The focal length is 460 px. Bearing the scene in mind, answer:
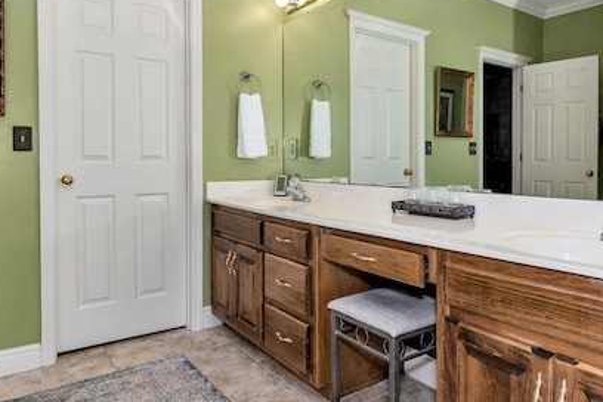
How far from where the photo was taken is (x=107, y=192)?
257 cm

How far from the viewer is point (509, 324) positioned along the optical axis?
117 centimetres

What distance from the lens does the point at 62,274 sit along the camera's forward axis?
2494 mm

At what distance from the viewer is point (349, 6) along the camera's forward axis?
8.21 feet

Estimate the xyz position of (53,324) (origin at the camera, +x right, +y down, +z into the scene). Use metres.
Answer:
(-1.26, 0.62, 2.42)

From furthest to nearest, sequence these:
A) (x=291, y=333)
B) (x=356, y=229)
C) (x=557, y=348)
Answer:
(x=291, y=333)
(x=356, y=229)
(x=557, y=348)

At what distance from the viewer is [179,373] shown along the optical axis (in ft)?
7.48

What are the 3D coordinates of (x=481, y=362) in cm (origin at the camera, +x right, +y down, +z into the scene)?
(49, 44, 125)

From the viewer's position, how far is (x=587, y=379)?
100 centimetres

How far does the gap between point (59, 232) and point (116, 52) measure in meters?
1.01

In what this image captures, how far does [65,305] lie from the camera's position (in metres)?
2.52

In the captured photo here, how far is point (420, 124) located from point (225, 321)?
1.53m

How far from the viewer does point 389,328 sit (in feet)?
5.04

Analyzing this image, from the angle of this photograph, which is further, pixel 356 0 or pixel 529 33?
pixel 356 0

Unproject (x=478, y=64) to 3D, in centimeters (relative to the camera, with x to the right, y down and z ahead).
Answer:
(74, -57, 186)

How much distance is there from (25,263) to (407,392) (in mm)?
1940

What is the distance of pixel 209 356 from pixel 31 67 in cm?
170

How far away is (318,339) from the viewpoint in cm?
189

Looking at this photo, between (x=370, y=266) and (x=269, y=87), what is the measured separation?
1750mm

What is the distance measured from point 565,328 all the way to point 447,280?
348 mm

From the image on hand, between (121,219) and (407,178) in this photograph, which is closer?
(407,178)

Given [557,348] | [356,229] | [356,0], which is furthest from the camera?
[356,0]

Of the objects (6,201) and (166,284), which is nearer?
(6,201)
